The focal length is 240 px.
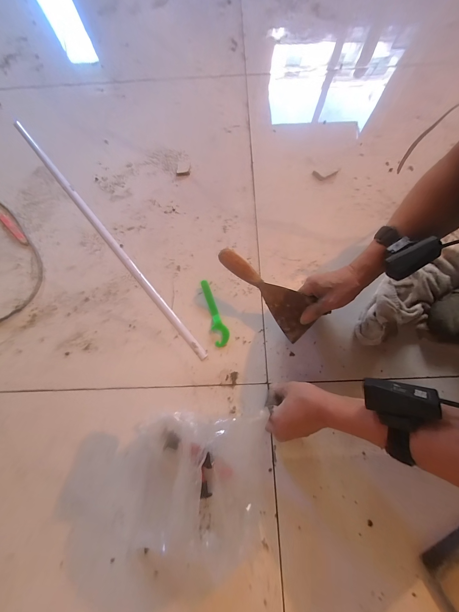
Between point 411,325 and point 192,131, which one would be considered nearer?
point 411,325

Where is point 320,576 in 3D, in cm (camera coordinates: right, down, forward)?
(14.5, 42.9, 37.7)

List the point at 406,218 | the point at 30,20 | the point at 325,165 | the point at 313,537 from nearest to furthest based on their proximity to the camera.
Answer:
the point at 406,218
the point at 313,537
the point at 325,165
the point at 30,20

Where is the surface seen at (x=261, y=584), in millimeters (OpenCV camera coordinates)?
(51, 441, 375)

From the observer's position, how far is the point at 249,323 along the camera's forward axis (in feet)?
1.58

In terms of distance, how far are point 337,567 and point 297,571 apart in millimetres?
63

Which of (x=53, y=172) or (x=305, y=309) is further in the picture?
(x=53, y=172)

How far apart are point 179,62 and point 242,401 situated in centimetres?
88.8

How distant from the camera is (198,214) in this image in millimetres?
538

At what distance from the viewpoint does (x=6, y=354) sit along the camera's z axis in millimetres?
468

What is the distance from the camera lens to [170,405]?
444 mm

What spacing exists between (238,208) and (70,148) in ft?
1.41

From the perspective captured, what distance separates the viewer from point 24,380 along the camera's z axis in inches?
18.20

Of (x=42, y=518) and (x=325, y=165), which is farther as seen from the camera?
(x=325, y=165)

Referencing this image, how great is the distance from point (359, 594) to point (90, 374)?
22.75 inches

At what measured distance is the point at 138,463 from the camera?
1.353 ft

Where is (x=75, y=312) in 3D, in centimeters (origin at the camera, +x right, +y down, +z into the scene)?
(-31.9, 1.4, 49.0)

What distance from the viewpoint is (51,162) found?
566mm

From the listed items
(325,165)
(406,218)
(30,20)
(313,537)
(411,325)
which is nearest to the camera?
(406,218)

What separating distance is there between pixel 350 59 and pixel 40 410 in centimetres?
209.4

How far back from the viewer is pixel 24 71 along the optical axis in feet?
2.00

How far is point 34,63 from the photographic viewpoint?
612 millimetres

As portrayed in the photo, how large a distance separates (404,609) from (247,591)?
0.801 ft
